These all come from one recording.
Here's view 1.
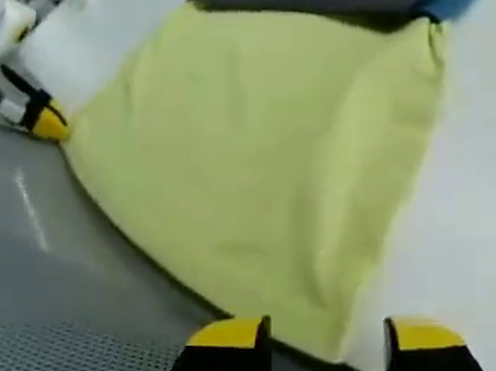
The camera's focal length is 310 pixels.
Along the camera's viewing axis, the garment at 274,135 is 199 mm out.
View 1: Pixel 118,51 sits 403 mm from the camera.
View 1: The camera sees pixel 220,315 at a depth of 162 mm.
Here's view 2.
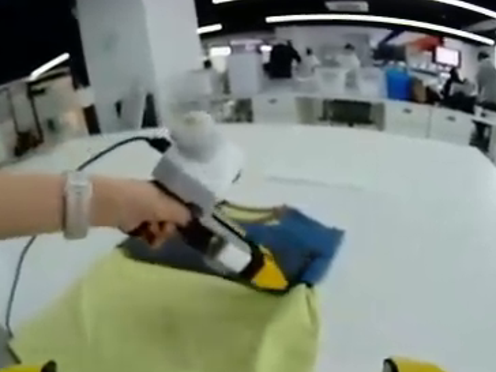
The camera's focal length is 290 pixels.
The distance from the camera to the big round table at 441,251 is 376 mm.
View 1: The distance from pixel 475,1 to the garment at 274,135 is 227 mm.
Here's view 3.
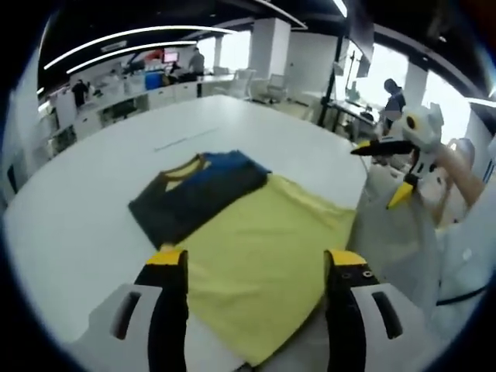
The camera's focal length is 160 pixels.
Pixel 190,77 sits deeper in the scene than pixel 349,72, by 854 mm.
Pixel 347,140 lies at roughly 713 mm from the camera.
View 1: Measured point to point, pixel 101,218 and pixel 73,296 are 68 mm apart.
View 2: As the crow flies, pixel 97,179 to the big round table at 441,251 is 476 mm.
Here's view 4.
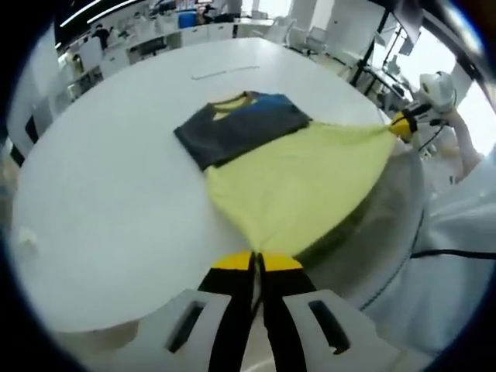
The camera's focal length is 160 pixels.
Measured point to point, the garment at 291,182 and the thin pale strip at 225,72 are 526 mm apart.
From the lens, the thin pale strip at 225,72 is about 531 mm away.
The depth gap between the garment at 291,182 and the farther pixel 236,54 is 377 mm.
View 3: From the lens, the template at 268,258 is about 250 mm away.
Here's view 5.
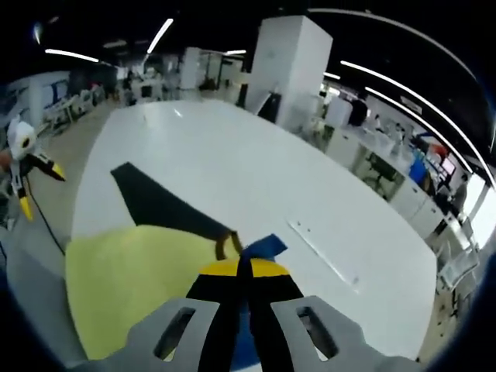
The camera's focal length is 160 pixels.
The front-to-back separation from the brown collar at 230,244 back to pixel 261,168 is 281 mm.
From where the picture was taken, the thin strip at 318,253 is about 357 mm away.
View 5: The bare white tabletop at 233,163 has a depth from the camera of 614 mm.
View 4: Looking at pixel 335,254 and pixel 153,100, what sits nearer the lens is pixel 335,254.
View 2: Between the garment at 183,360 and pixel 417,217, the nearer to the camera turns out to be the garment at 183,360.
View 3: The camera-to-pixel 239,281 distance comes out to 215 mm.
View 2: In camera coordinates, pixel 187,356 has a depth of 253 mm.
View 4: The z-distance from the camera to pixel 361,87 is 1499 mm.
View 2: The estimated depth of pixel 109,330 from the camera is 284 mm.
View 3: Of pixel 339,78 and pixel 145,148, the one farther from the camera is pixel 339,78.
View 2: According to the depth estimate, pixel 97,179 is 231 mm from the camera.
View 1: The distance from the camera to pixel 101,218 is 240 mm.
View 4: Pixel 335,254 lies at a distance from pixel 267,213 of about 146 mm.
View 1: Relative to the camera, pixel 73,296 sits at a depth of 215 mm.
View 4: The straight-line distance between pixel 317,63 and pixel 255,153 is 866 mm.
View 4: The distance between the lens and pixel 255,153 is 329 mm.
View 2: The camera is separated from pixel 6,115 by 4368 mm.
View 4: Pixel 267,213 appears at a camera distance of 250 mm.
